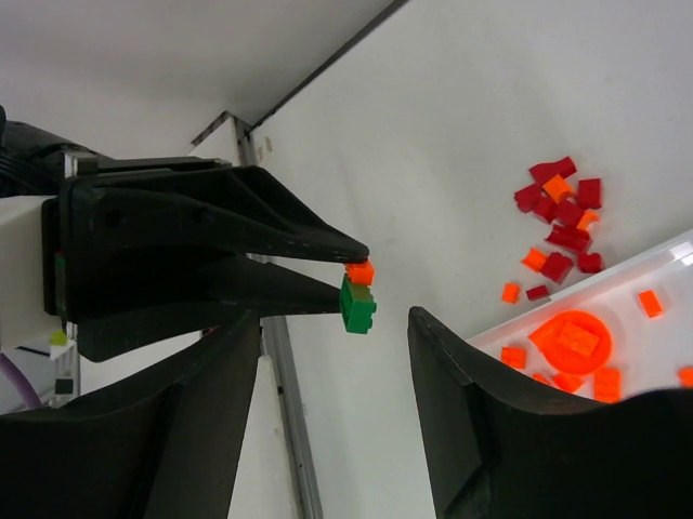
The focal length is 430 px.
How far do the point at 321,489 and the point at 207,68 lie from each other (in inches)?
22.80

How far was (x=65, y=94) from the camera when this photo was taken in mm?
595

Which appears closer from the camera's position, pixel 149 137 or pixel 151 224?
pixel 151 224

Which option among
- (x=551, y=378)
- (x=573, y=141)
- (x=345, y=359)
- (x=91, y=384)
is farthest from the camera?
(x=91, y=384)

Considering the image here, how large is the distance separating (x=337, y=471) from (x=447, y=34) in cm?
48.0

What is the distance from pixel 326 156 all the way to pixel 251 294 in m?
0.368

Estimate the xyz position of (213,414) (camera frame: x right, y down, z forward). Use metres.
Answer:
(-0.031, 0.035, 0.098)

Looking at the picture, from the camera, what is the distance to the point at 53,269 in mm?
168

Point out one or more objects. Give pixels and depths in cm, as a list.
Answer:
- green brick (357, 306): 18.9 cm

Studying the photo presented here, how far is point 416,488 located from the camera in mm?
372

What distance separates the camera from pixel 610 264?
12.78 inches

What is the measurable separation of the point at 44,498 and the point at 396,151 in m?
0.460

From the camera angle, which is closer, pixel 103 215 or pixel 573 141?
pixel 103 215

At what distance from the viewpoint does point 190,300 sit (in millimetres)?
192

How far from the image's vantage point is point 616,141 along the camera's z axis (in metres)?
0.343

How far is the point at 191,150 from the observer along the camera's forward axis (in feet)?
2.466

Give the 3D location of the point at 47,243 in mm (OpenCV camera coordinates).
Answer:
(-116, -7, 162)

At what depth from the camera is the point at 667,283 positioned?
0.971ft
